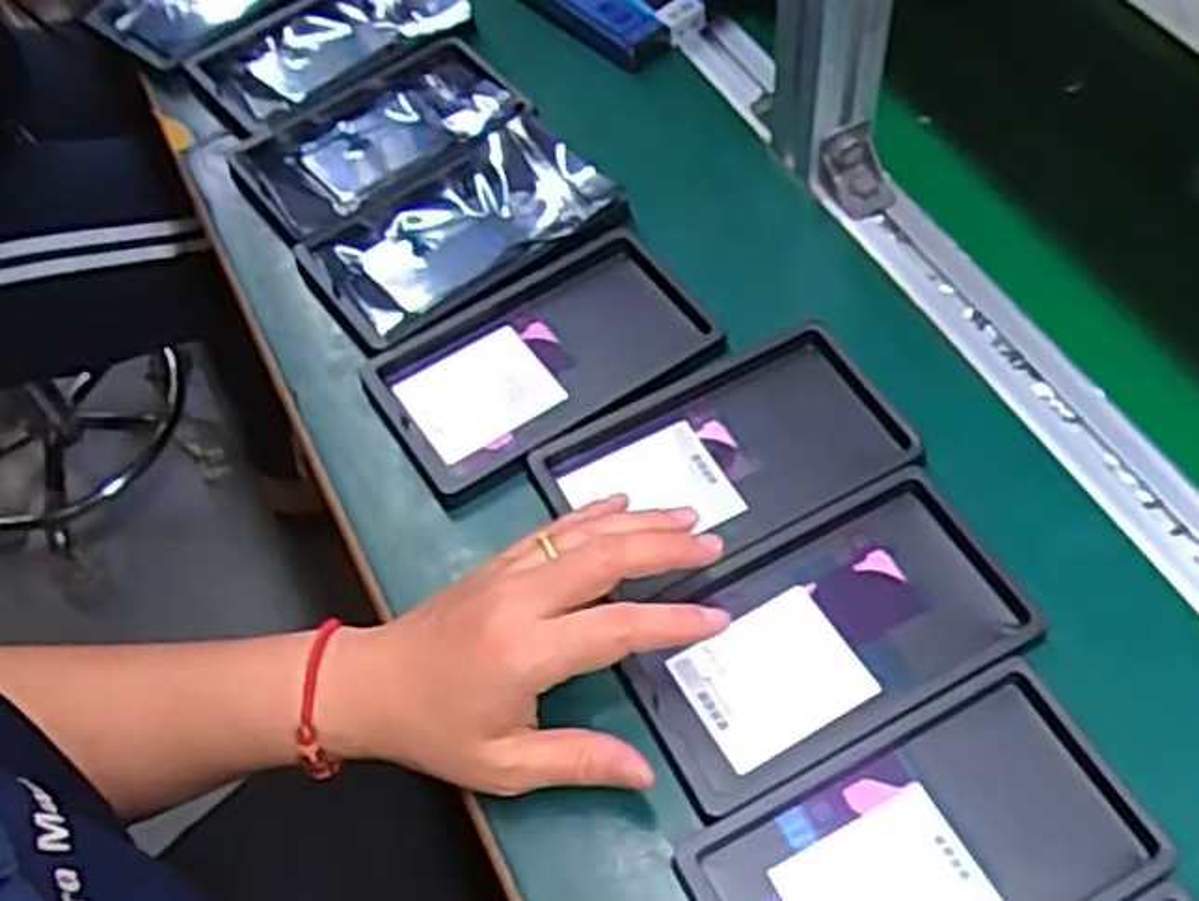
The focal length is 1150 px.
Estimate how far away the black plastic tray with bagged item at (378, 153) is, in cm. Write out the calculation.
Edges: (258, 207), (495, 71)
Actual size ≈ 15.9 cm
Apparent size = √((495 - 258)² + (207 - 71)²) = 273 px
Distance from the camera = focal length · actual size / apparent size = 1150 · 15.9 / 273 = 67.0 cm
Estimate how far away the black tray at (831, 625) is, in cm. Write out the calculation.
Edges: (651, 729), (981, 544)
Actual size ≈ 15.8 cm
Apparent size = √((981 - 651)² + (729 - 544)²) = 378 px
Distance from the camera = focal length · actual size / apparent size = 1150 · 15.8 / 378 = 48.1 cm
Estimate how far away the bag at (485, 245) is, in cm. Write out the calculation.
Edges: (329, 299), (588, 161)
Actual size ≈ 15.8 cm
Apparent size = √((588 - 329)² + (299 - 161)²) = 293 px
Distance from the camera = focal length · actual size / apparent size = 1150 · 15.8 / 293 = 62.0 cm
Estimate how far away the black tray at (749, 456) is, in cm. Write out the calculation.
Edges: (552, 511), (850, 363)
Actual size ≈ 15.2 cm
Apparent size = √((850 - 552)² + (511 - 363)²) = 333 px
Distance from the camera = focal length · actual size / apparent size = 1150 · 15.2 / 333 = 52.5 cm
